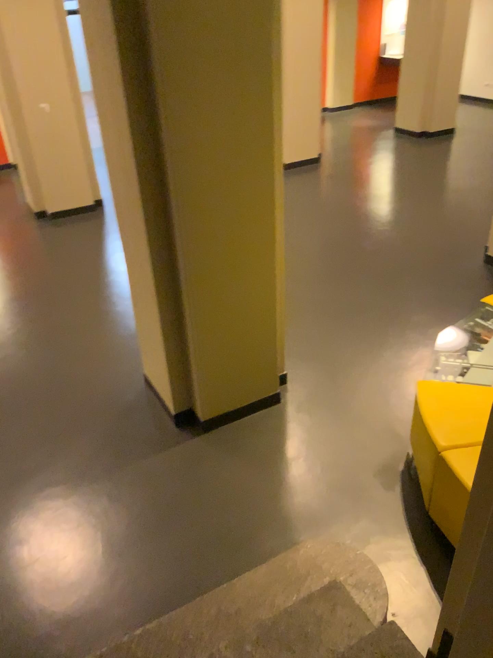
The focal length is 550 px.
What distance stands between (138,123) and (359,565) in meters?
2.17

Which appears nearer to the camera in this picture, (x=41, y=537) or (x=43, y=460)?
(x=41, y=537)

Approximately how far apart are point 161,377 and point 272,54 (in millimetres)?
1848

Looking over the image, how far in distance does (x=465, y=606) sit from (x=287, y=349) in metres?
2.81

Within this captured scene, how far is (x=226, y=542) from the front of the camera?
2650mm

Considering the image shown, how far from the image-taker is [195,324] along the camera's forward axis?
2.96 m

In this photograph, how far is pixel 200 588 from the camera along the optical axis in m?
2.46

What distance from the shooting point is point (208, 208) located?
2674 mm

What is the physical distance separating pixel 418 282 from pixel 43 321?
3.20 meters

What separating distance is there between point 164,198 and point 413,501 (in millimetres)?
1980

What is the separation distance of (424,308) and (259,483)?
2208mm

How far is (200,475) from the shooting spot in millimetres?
3037

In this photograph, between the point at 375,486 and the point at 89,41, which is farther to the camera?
the point at 375,486

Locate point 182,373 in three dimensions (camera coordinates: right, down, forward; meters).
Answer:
(-0.37, 0.30, 3.20)

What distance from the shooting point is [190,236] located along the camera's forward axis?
2705 millimetres

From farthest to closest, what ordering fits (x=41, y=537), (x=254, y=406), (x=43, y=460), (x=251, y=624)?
(x=254, y=406) → (x=43, y=460) → (x=41, y=537) → (x=251, y=624)

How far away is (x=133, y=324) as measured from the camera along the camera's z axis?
3662 millimetres

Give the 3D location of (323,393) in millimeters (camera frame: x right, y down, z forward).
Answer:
(510, 466, 3578)

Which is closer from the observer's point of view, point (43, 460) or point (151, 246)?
point (151, 246)

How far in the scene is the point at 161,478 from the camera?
3031 mm

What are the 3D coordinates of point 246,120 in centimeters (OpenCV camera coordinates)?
(1, -94, 256)

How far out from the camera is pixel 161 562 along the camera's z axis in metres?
2.58

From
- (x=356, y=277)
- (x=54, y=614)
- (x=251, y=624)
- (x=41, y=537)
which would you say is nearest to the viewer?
(x=251, y=624)
